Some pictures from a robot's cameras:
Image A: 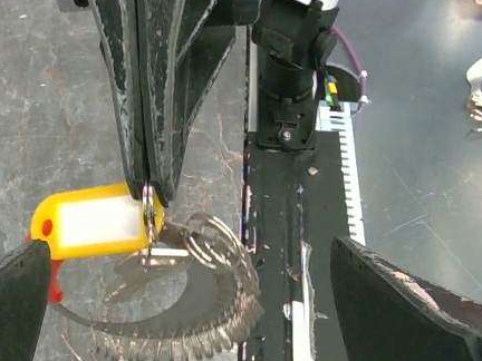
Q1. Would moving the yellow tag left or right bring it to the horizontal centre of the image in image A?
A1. right

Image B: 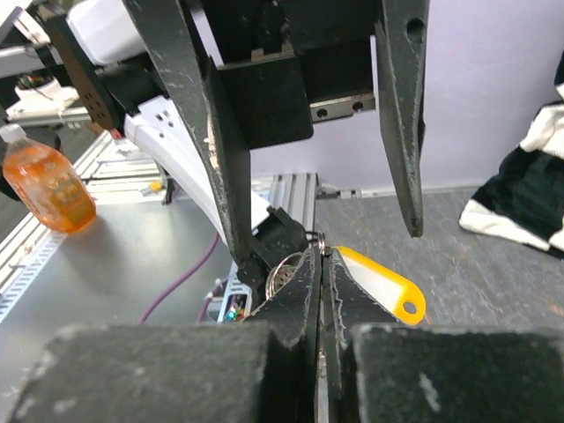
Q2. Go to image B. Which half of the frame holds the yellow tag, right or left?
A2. right

